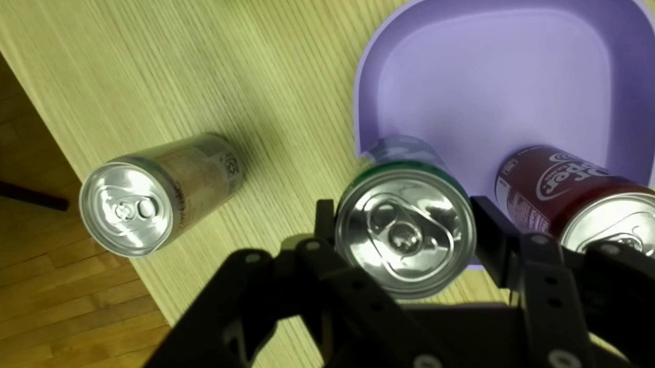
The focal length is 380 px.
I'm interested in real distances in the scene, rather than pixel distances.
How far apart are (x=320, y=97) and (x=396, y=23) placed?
7.4 cm

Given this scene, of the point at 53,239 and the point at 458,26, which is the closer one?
the point at 458,26

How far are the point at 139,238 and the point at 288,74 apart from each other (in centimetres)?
15.2

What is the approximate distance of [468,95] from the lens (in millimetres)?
267

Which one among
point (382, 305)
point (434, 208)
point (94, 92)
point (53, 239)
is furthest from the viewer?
point (53, 239)

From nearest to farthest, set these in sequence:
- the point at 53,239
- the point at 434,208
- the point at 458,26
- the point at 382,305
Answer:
the point at 382,305 < the point at 434,208 < the point at 458,26 < the point at 53,239

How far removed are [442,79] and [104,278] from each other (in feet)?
4.190

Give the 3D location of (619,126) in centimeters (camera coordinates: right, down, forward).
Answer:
(19.3, -3.8, 25.3)

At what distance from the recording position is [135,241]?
0.683 ft

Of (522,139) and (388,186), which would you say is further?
(522,139)

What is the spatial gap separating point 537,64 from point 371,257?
19.2cm

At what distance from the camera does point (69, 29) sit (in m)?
0.301

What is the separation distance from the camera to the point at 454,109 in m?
0.270

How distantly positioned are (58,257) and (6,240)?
0.187 m

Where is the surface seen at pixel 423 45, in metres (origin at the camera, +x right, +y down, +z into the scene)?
(0.066, -0.095, 0.263)

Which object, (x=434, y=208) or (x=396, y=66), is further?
(x=396, y=66)

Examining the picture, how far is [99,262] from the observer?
1199 mm

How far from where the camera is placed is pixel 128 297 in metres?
1.216

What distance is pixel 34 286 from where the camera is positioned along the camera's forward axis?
1264mm

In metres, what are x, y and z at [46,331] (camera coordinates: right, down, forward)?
(-0.940, 0.494, 1.303)

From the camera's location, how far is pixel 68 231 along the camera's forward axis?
118.9cm

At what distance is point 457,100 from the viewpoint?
0.881 feet

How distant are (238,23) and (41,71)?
17.1 centimetres
